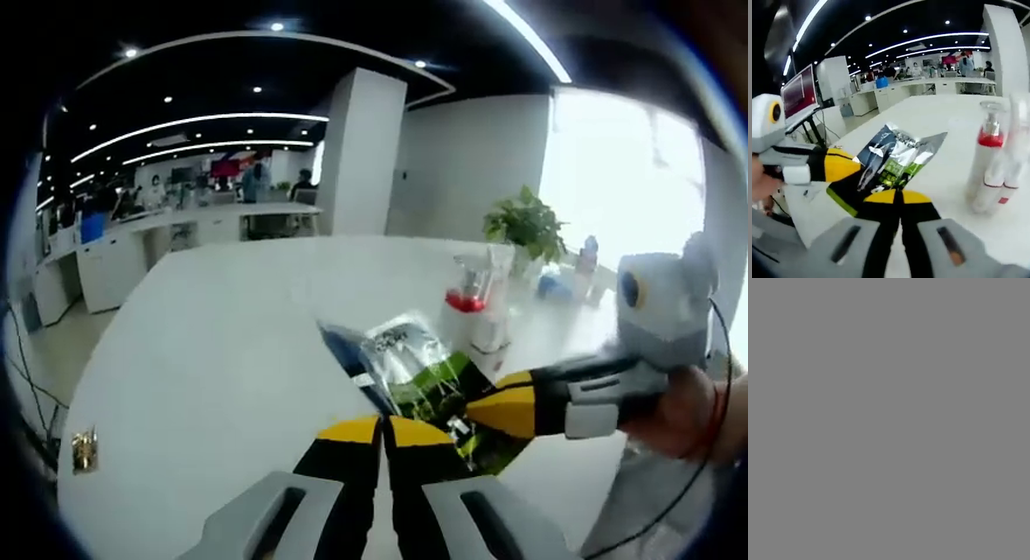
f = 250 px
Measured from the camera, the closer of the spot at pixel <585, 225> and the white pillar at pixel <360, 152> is the spot at pixel <585, 225>.
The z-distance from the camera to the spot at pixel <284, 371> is 0.297 meters.
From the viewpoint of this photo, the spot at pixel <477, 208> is 2.406 meters away.
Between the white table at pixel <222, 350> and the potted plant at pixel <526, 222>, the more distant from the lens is the potted plant.
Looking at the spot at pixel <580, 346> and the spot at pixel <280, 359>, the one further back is the spot at pixel <580, 346>.
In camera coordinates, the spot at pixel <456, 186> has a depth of 2.572 meters.
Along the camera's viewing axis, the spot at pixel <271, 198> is 3.154 meters out.
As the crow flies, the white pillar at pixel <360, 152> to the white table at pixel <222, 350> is 2.661 meters.
